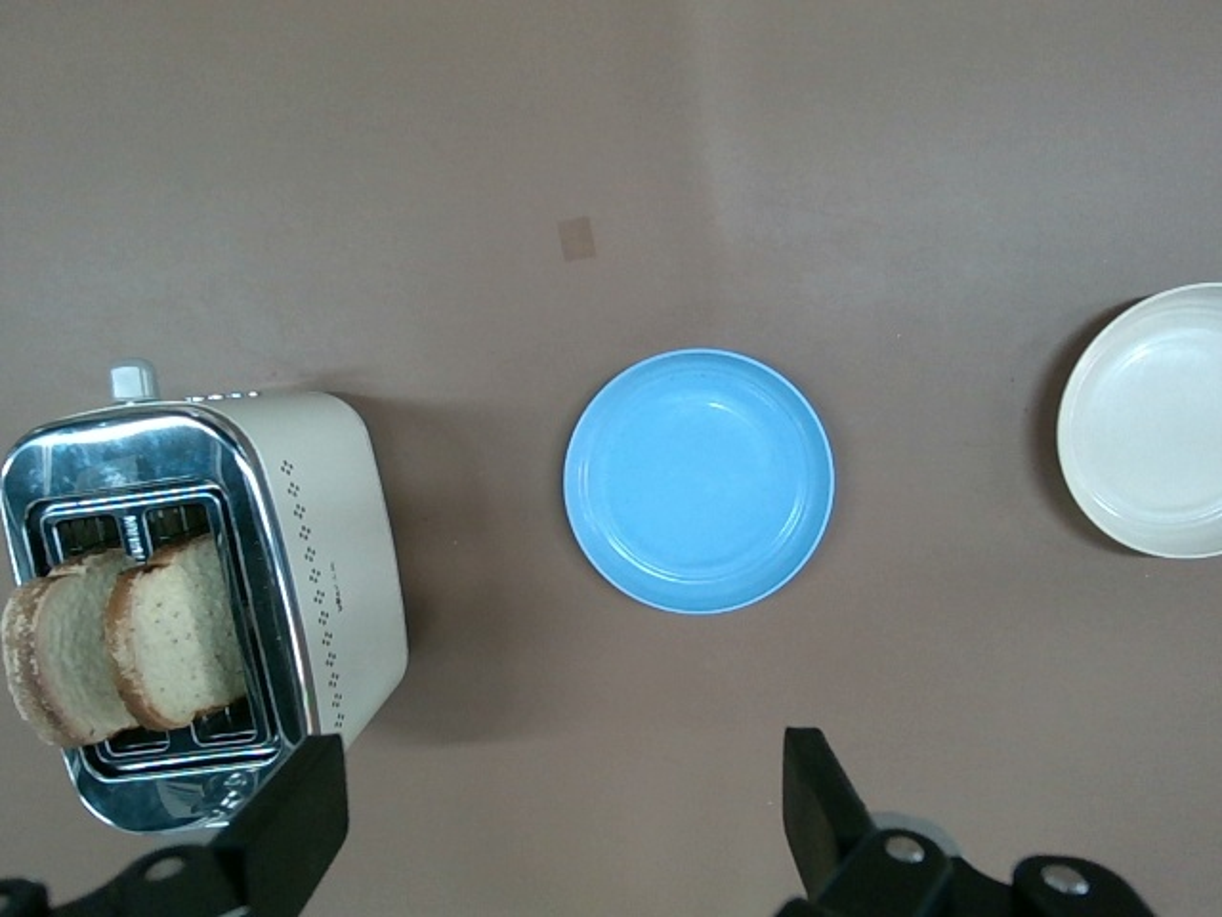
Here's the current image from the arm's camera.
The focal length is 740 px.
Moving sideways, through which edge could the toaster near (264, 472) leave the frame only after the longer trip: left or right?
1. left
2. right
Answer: 2
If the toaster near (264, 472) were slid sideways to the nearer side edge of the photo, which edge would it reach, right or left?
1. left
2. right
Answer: 1
